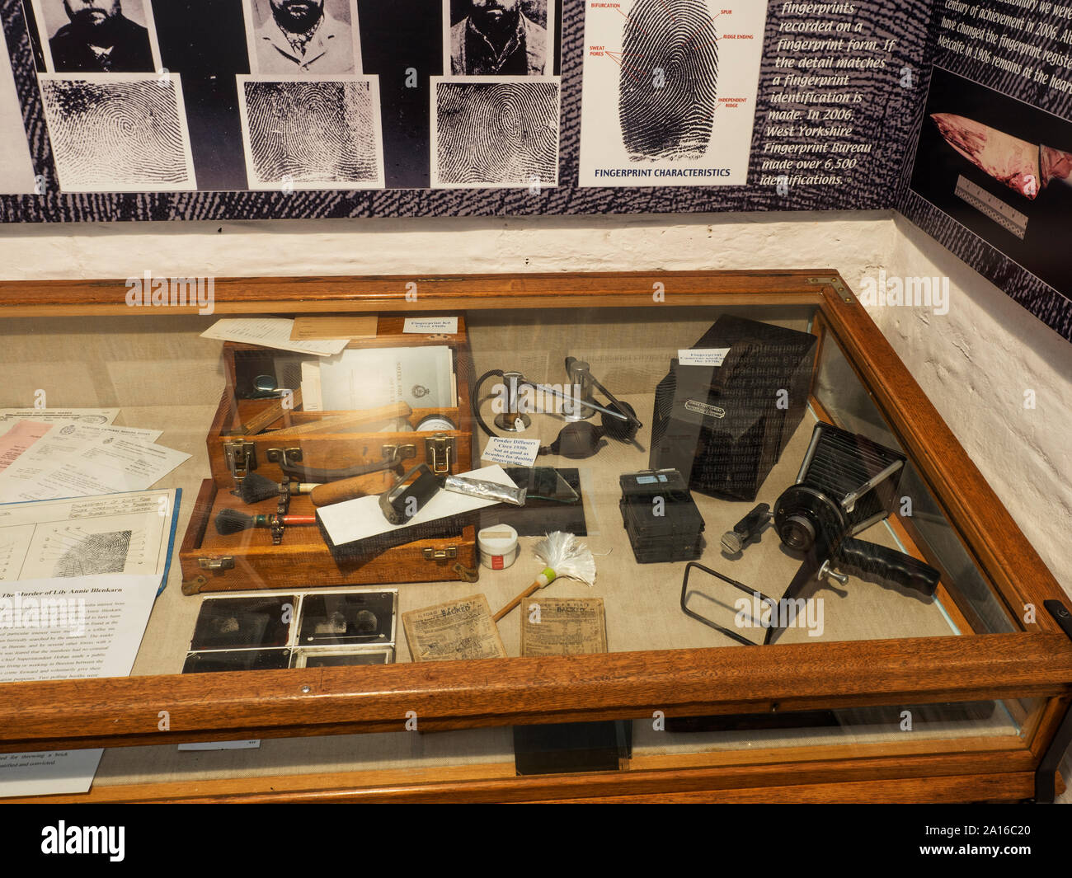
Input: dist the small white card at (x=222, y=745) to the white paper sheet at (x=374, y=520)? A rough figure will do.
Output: 1 ft
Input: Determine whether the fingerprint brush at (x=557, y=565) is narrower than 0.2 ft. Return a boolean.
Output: false
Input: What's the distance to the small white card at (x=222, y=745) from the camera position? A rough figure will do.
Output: 4 ft
